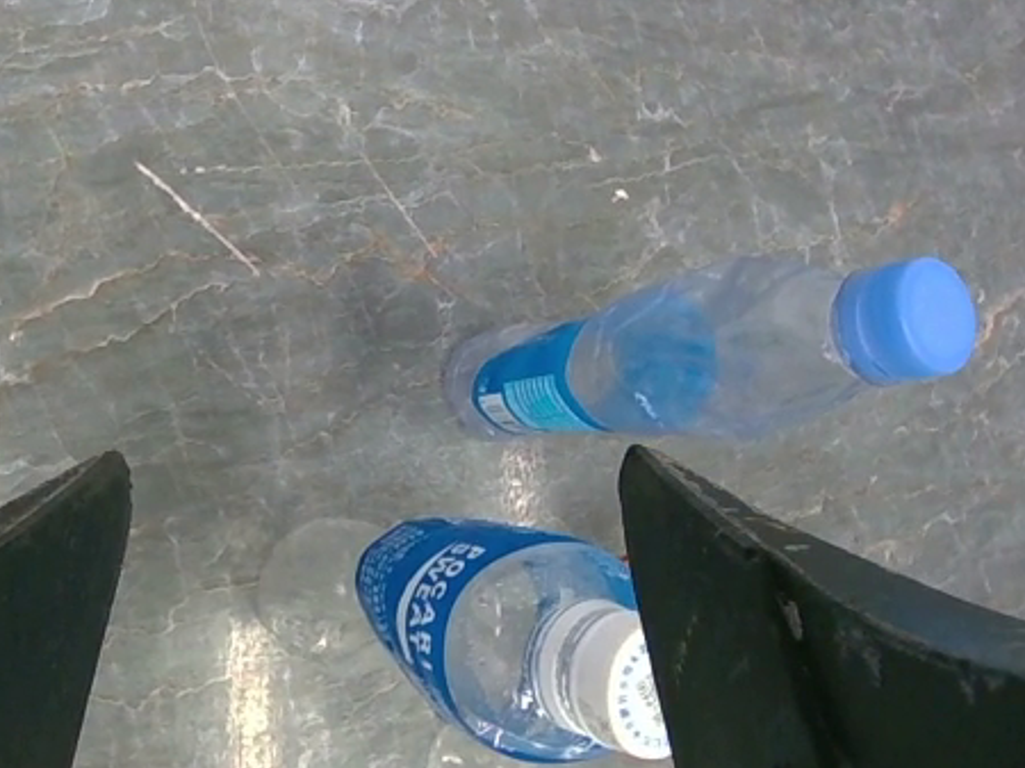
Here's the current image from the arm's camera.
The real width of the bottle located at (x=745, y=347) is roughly 5.6 cm.
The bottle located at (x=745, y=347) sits 26.7 cm from the camera.
